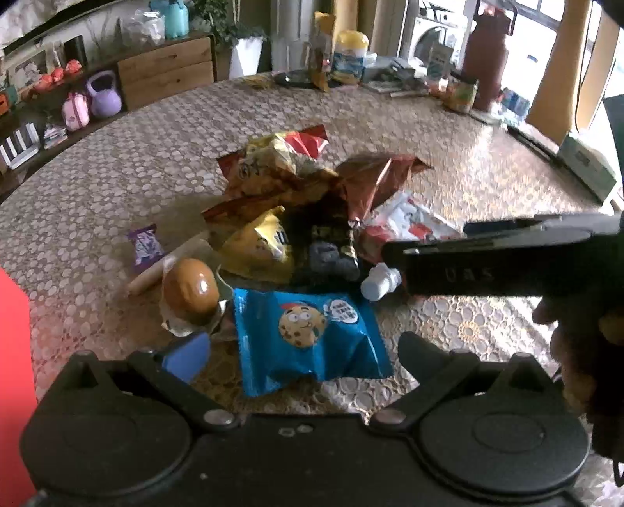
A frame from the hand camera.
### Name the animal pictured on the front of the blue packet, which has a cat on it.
It shows a cookie, not a cat.

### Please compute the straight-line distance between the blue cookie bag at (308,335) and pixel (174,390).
~0.090 metres

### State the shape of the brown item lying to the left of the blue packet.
It is a smooth, rounded egg shape.

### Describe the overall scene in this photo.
A table with a patterned covering holds a pile of packaged snacks and other small items, with a black gripper in the foreground. Bottles and jars stand toward the far side of the table. Behind it are a wooden shelf unit with assorted items, a plant in a white pot and a bright window.

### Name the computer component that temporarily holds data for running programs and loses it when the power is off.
RAM

